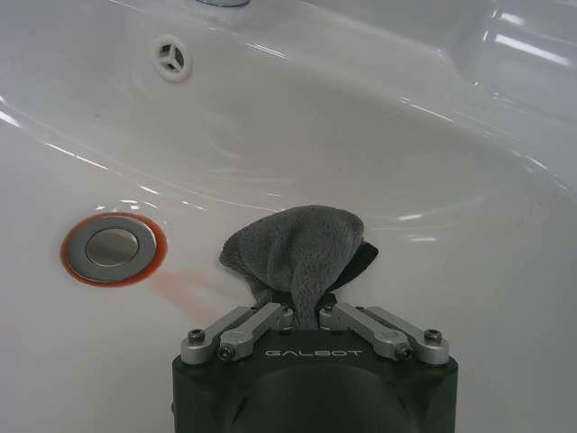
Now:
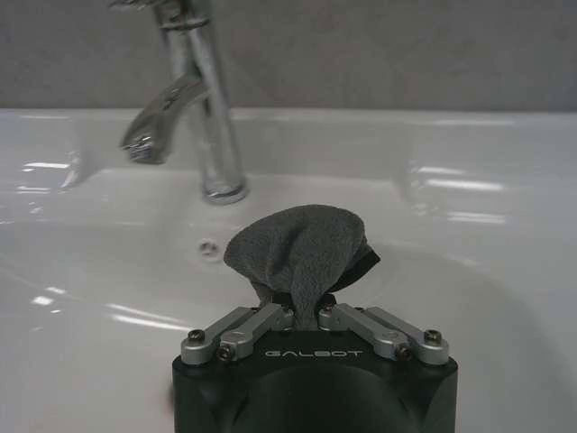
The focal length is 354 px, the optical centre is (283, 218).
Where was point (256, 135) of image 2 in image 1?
out of view
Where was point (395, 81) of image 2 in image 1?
out of view
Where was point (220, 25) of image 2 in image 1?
out of view
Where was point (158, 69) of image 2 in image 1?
out of view
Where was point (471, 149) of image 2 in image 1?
out of view
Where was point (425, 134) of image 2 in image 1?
out of view
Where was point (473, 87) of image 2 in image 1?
out of view
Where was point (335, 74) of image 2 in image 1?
out of view
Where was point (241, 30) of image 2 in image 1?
out of view
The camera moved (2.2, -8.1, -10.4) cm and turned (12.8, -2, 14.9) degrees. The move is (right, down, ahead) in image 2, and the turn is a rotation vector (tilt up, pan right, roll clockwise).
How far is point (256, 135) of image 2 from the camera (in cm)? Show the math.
In image 1: out of view, so can't triangulate
Depth by eye ≈ 36.2 cm
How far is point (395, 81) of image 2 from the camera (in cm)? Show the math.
In image 1: out of view, so can't triangulate
Depth by eye ≈ 33.4 cm
